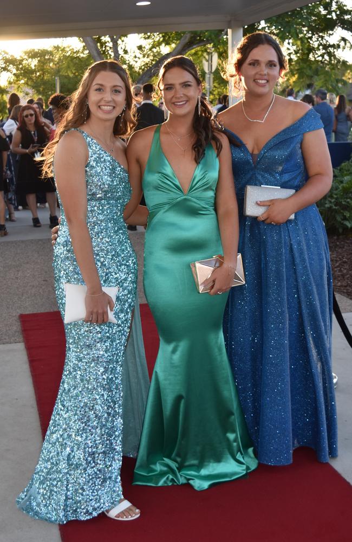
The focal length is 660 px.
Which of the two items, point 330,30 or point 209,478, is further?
point 330,30

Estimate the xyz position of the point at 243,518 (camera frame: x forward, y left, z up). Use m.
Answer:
(3.17, -0.32, -1.18)

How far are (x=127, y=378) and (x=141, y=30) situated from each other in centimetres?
735

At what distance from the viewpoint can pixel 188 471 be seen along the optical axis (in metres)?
3.53

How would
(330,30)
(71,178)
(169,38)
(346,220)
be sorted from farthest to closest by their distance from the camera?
(169,38), (330,30), (346,220), (71,178)

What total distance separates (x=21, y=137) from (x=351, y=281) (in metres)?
6.08

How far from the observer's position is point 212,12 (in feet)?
29.2

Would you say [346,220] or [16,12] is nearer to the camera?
[16,12]

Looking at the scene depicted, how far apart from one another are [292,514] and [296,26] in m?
12.9

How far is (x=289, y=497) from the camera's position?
132 inches

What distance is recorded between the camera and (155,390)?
3.48 m

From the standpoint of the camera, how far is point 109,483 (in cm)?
320

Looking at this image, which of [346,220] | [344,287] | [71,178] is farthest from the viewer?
[346,220]

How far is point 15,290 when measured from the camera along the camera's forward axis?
7.74 meters

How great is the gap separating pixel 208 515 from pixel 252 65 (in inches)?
90.4

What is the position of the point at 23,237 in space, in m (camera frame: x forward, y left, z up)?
(10.70, 2.47, 0.55)

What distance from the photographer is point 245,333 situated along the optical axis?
373 centimetres

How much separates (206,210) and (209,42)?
17.7 m

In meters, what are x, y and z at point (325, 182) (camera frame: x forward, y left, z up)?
(3.58, -0.81, 0.48)

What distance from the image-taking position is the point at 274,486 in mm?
3453

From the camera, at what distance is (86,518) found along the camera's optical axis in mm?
3152

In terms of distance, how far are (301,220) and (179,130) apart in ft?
2.85
